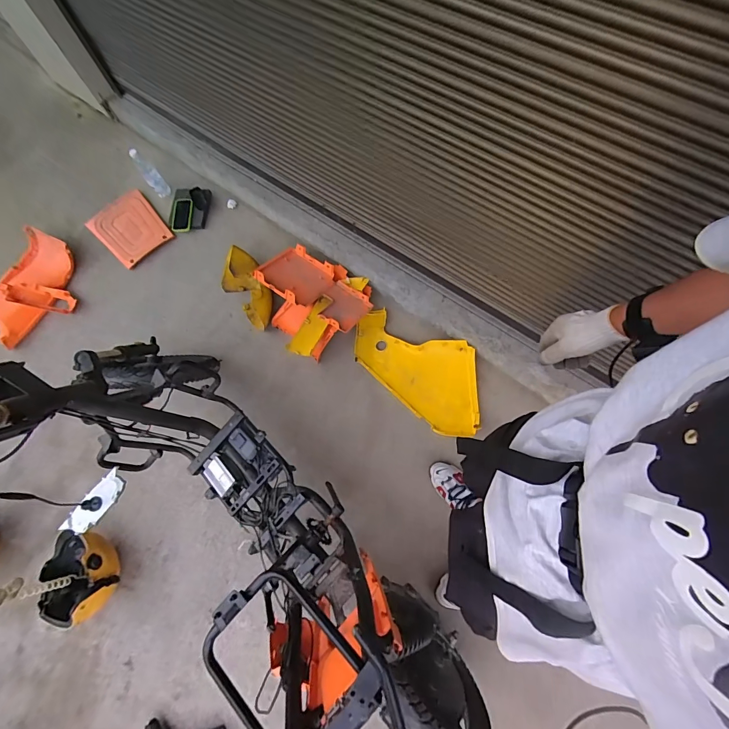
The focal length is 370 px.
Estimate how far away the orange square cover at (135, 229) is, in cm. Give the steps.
Endpoints: (109, 203), (148, 255)
Actual span ≈ 27.8 cm
Span in the image = sqrt((148 - 109)^2 + (255 - 203)^2) = 65 px
Depth = focal length * actual span / span in the image = 370 * 27.8 / 65 = 158.2 cm
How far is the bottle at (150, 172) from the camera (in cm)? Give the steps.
Endpoints: (130, 148), (167, 197)
Actual span ≈ 25.6 cm
Span in the image = sqrt((167 - 130)^2 + (197 - 148)^2) = 61 px
Depth = focal length * actual span / span in the image = 370 * 25.6 / 61 = 155.3 cm
